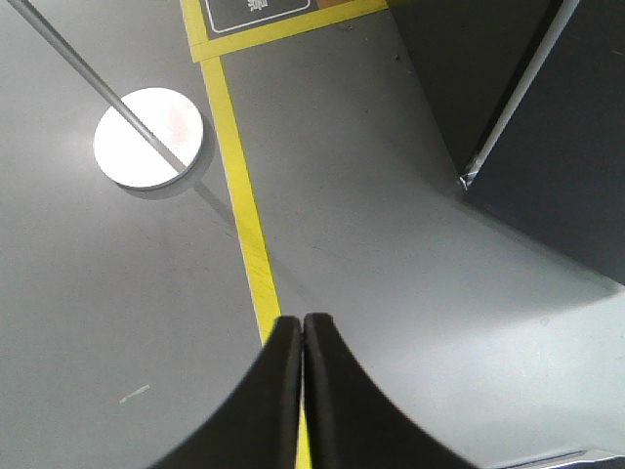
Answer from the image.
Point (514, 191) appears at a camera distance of 0.921 m.
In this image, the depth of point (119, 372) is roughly 1.058 m.
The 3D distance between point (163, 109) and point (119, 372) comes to 0.640 m.
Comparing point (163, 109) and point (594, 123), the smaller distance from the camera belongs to point (594, 123).
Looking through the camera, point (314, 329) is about 0.127 m away.
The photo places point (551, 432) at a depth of 0.914 m.
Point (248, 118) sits 1.228 m from the camera.
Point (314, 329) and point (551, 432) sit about 0.997 m from each other.
